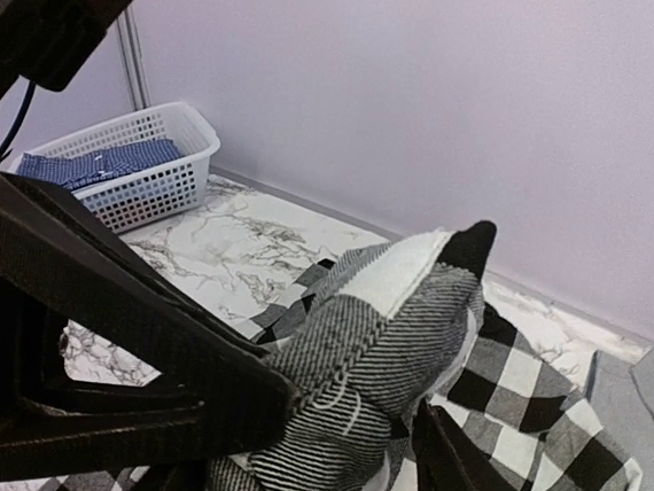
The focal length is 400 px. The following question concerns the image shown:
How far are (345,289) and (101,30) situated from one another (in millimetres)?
89

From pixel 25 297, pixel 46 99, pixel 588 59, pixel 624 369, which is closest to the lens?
pixel 25 297

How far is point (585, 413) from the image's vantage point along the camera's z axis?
11.14 inches

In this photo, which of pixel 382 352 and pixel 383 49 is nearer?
pixel 382 352

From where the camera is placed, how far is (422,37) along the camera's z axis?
14.91 inches

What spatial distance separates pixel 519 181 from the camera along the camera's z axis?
0.41 meters

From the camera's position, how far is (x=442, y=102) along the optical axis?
411mm

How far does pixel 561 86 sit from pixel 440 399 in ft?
1.07

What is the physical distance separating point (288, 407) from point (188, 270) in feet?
1.47

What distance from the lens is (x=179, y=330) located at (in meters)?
0.06

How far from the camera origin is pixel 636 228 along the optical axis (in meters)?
0.35

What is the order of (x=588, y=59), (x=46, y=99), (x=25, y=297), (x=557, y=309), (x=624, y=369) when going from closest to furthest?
(x=25, y=297), (x=588, y=59), (x=624, y=369), (x=557, y=309), (x=46, y=99)

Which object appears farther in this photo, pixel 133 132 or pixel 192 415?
pixel 133 132

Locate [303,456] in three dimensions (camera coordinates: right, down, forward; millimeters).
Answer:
(-4, 40, 68)

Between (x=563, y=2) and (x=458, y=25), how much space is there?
0.12 meters

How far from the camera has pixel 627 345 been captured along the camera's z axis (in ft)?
1.24

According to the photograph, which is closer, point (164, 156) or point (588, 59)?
point (588, 59)

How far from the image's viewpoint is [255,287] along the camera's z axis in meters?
0.46

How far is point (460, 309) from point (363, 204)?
48.2cm

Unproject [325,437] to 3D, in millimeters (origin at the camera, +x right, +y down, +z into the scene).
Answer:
(0, 37, 70)

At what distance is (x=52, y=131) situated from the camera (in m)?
0.60

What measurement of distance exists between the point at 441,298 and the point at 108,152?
69.2 cm

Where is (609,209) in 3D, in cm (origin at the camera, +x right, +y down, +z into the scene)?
(31.3, -3.7, 35.9)
